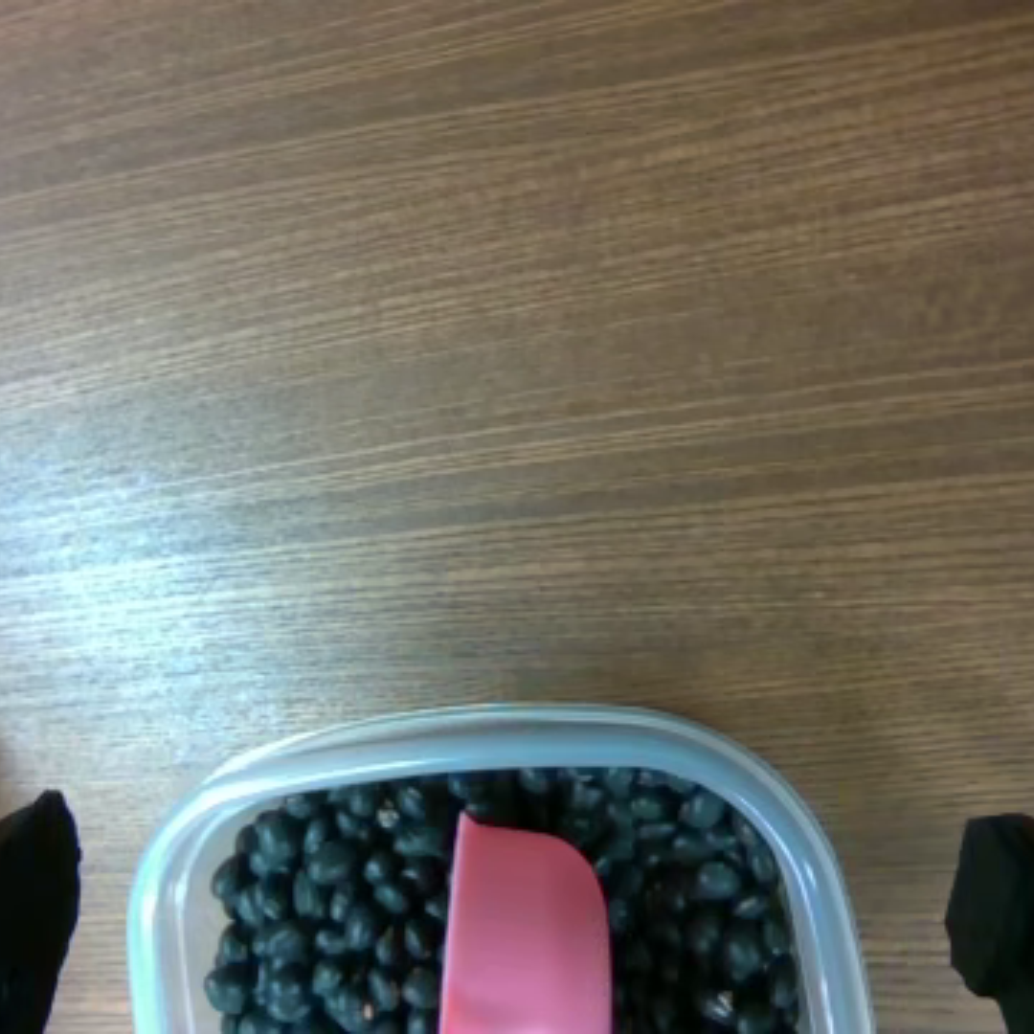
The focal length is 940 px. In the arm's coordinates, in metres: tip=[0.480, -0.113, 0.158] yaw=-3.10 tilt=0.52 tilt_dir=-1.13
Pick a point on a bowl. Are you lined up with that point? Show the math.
Bowl: pixel (504, 733)
Spot straight below the gripper: (636, 709)
Offset right in the picture ≈ -0.027 m
Offset up in the picture ≈ -0.007 m
Picture right, in the arm's axes = (cos(yaw), sin(yaw)) = (cos(-3.10), sin(-3.10)) = (-0.999, -0.042)
Picture up, in the arm's axes = (-sin(yaw), cos(yaw)) = (0.042, -0.999)
Move = offset right × picture right + offset up × picture up = -0.027 × (-0.999, -0.042) + (-0.007) × (0.042, -0.999) = (0.027, 0.008) m
New position = tip + move = (0.480, -0.113) + (0.027, 0.008) = (0.507, -0.105) m
Distance to move = √(0.027² + 0.008²) = 0.028 m
Lined up (within 0.02 m)? 0.028 ≥ 0.02, so no
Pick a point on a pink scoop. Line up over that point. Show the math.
Pink scoop: pixel (529, 929)
Spot straight below the gripper: (636, 709)
Offset right in the picture ≈ -0.022 m
Offset up in the picture ≈ -0.046 m
Picture right, in the arm's axes = (cos(yaw), sin(yaw)) = (cos(-3.10), sin(-3.10)) = (-0.999, -0.042)
Picture up, in the arm's axes = (-sin(yaw), cos(yaw)) = (0.042, -0.999)
Move = offset right × picture right + offset up × picture up = -0.022 × (-0.999, -0.042) + (-0.046) × (0.042, -0.999) = (0.020, 0.047) m
New position = tip + move = (0.480, -0.113) + (0.020, 0.047) = (0.500, -0.066) m
Distance to move = √(0.020² + 0.047²) = 0.051 m
Lined up already (within 0.02 m)? 0.051 ≥ 0.02, so no
